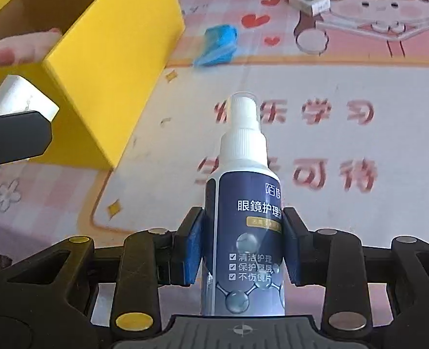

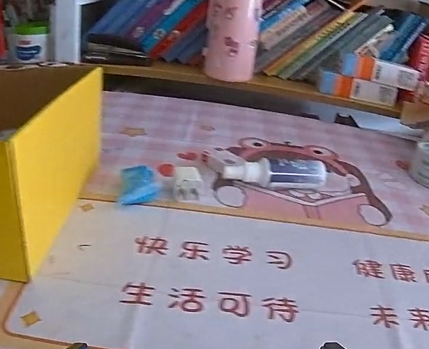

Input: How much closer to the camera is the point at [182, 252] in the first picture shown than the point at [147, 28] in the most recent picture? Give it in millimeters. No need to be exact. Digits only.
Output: 712
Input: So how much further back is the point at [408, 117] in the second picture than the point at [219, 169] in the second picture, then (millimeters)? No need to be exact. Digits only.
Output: 220
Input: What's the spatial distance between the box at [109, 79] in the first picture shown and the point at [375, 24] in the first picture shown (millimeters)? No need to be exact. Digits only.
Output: 284
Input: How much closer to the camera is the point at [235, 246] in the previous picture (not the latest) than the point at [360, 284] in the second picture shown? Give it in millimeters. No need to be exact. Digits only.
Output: 250
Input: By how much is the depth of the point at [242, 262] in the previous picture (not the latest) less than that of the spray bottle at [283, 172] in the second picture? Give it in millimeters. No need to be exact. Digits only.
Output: 376
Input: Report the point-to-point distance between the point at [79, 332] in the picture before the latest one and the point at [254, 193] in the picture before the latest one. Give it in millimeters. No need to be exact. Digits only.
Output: 82
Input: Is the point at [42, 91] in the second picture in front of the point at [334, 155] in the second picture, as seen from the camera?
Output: Yep
